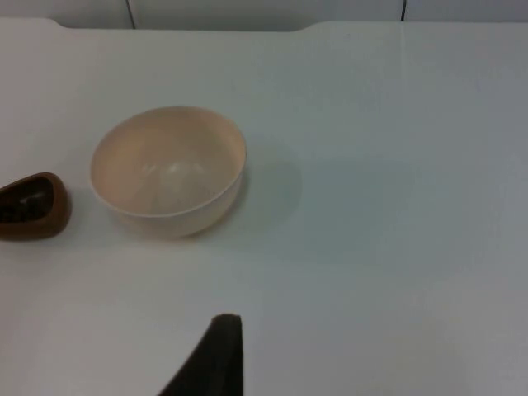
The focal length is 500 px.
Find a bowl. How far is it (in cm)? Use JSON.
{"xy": [168, 168], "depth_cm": 54.3}
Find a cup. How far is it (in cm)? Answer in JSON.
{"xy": [32, 207], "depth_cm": 51.4}
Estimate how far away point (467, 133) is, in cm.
55.8
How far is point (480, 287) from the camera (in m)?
0.433
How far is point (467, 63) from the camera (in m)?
0.640
